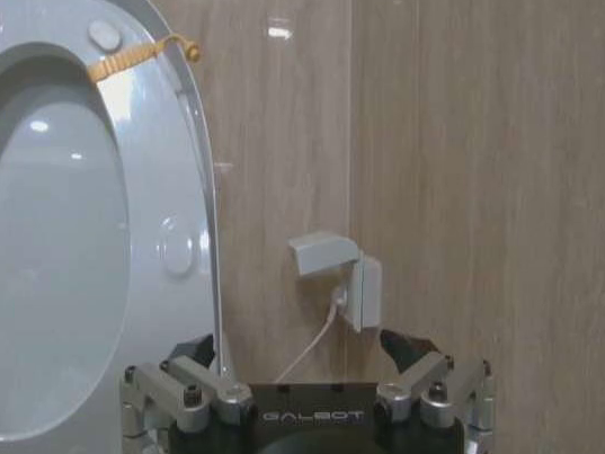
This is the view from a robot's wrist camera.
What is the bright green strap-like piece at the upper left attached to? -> It's yellow, and it's on the toilet seat.
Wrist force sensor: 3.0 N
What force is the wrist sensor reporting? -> 3.0 N
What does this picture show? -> A robot gripper faces a wood-look wall with a white socket box and a plugged-in cord, beside a white toilet seat with a yellow strap-like piece on it.
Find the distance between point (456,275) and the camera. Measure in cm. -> 53.9 centimetres.
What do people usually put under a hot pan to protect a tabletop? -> A trivet or heatproof mat
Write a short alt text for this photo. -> A robot gripper in a bathroom, near a toilet and a wall socket with its cover open.
